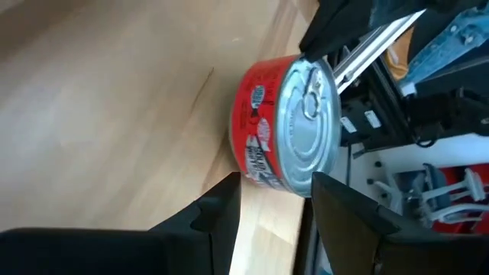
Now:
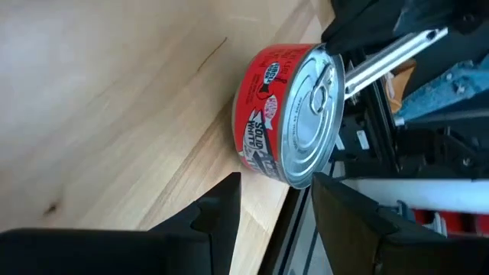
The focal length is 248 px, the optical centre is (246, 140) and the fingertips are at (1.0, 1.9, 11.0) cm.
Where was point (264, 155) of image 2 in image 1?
[269, 175]
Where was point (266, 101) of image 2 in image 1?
[258, 126]
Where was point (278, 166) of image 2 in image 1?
[284, 183]
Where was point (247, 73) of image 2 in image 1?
[236, 100]
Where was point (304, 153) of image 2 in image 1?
[308, 160]
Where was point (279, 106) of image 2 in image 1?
[271, 128]
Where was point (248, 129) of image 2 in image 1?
[248, 154]
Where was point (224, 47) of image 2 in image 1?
[213, 77]
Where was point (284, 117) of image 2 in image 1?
[278, 136]
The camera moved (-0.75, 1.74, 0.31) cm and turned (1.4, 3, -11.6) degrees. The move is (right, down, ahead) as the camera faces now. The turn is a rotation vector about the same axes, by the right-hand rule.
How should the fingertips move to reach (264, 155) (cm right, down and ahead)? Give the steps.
In image 1: (269, 175)
Lens distortion: small
With the camera's turn undone = (269, 175) rotated by (-1.4, -3, 11.6) degrees = (248, 184)
Disparity in y = 184 - 155 = 29 px
Pixels from centre = 184 - 140 = 44 px
Depth = (focal length * move down - pixels from centre * move ahead) / disparity = (248 * 1.74 - 44 * 0.31) / 29 = (431.52 - 13.64) / 29 = 417.88 / 29 = 14.4 cm
Right of the camera = (x - centre x) * depth / focal length = (264 - 246) * 14.4 / 248 = 1.0 cm
Down from the camera = (y - centre y) * depth / focal length = (155 - 140) * 14.4 / 248 = 0.9 cm
Offset = (right, down, depth) - fingertips = (1.0, 0.9, 14.4) - (1.0, 1.9, 11.0) = (0.0, -1.0, 3.4) cm
Between the fingers? no
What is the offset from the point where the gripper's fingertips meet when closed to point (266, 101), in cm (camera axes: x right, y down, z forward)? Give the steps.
In image 1: (258, 126)
Lens distortion: small
With the camera's turn undone = (258, 126) rotated by (-1.4, -3, 11.6) degrees = (247, 133)
Disparity in y = 133 - 101 = 32 px
Pixels from centre = 133 - 140 = -7 px
Depth = (focal length * move down - pixels from centre * move ahead) / disparity = (248 * 1.74 - (-7) * 0.31) / 32 = (431.52 - (-2.17)) / 32 = 433.69 / 32 = 13.6 cm
Right of the camera = (x - centre x) * depth / focal length = (266 - 246) * 13.6 / 248 = 1.1 cm
Down from the camera = (y - centre y) * depth / focal length = (101 - 140) * 13.6 / 248 = -2.1 cm
Offset = (right, down, depth) - fingertips = (1.1, -2.1, 13.6) - (1.0, 1.9, 11.0) = (0.1, -4.0, 2.6) cm
Between the fingers? no
